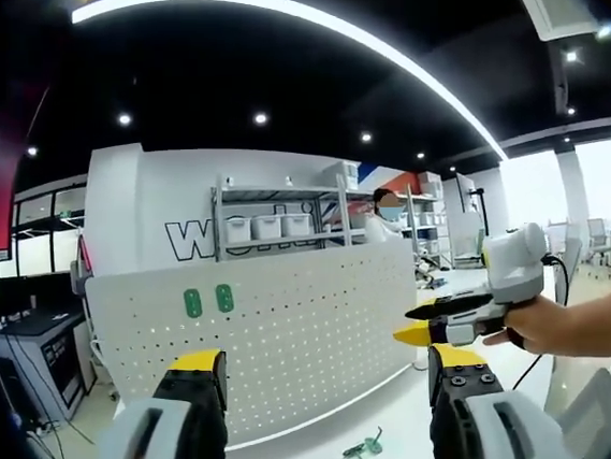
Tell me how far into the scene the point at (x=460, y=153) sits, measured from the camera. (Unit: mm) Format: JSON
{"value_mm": 4068}

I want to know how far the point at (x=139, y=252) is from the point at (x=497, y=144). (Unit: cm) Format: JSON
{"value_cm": 573.3}

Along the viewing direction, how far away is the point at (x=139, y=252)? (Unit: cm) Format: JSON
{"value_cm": 201.9}

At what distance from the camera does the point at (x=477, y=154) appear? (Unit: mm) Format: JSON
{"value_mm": 3791}

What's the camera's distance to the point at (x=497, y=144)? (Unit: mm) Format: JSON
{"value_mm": 2857}

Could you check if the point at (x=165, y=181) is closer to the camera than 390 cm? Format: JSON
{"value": true}

